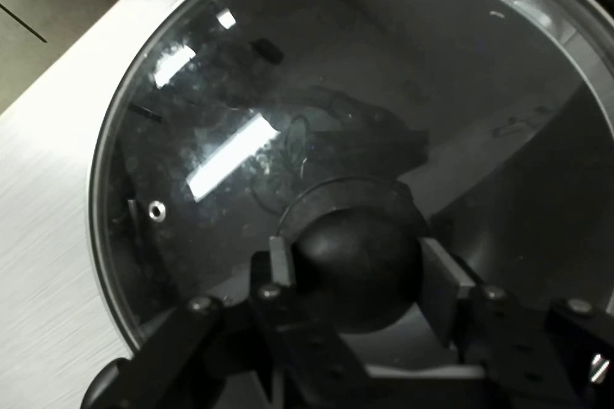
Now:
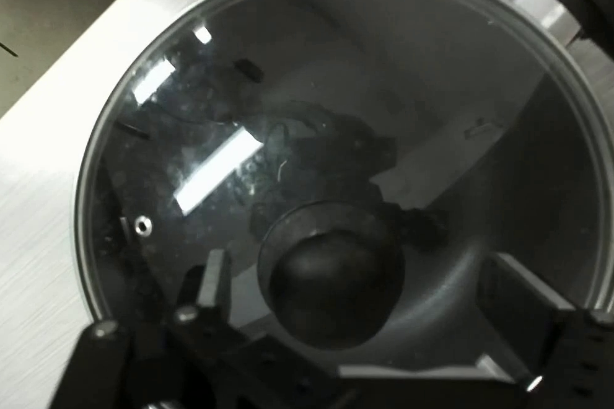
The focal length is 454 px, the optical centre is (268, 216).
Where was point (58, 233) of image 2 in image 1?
[65, 212]
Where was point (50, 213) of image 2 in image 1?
[58, 192]
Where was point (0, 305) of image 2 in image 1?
[8, 278]
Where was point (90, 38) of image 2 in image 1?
[103, 24]
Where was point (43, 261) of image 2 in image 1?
[49, 239]
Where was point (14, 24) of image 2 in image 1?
[51, 11]
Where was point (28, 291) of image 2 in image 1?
[34, 266]
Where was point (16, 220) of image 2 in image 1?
[26, 197]
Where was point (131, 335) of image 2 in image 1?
on the gripper
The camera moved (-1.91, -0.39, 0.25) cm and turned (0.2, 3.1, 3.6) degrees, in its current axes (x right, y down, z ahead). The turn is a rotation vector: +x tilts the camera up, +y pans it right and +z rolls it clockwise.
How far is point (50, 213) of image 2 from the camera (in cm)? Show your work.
Match in image 1: (58, 192)
Lens distortion: small
With the camera's turn undone = (58, 192) rotated by (-0.2, -3.1, -3.6) degrees = (26, 207)
Parallax in x = 26 − 50 = -24 px
Pixels from centre = 26 − 268 = -242 px
Depth = (focal length × move right − pixels from centre × move ahead) ÷ parallax = (454 × (-1.91) − (-242) × 0.25) ÷ (-24) = (-867.14 − (-60.5)) ÷ (-24) = -806.64 ÷ (-24) = 33.6 cm
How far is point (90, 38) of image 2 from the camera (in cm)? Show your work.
Match in image 1: (103, 24)
Lens distortion: small
With the camera's turn undone = (103, 24) rotated by (-0.2, -3.1, -3.6) degrees = (63, 33)
Parallax in x = 63 − 90 = -27 px
Pixels from centre = 63 − 268 = -205 px
Depth = (focal length × move right − pixels from centre × move ahead) ÷ parallax = (454 × (-1.91) − (-205) × 0.25) ÷ (-27) = (-867.14 − (-51.25)) ÷ (-27) = -815.89 ÷ (-27) = 30.2 cm
